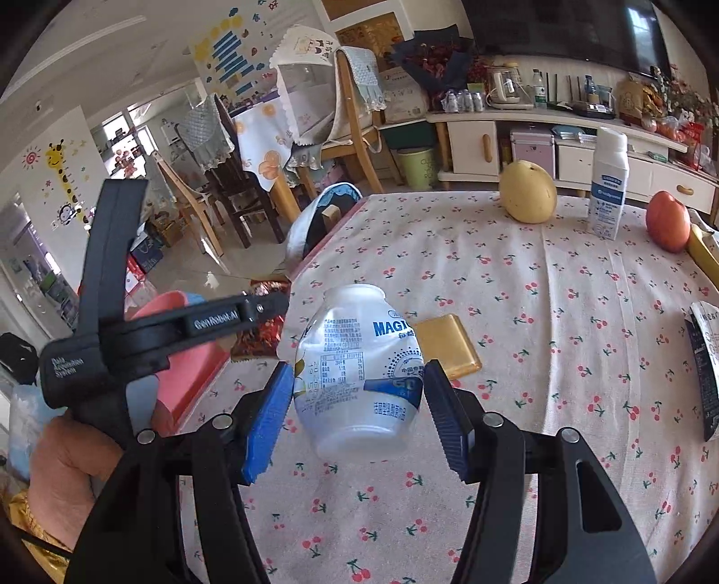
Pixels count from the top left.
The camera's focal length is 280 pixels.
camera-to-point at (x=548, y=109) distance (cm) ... 93.1
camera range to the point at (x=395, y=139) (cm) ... 139.0
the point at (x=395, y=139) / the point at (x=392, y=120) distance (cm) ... 11.9
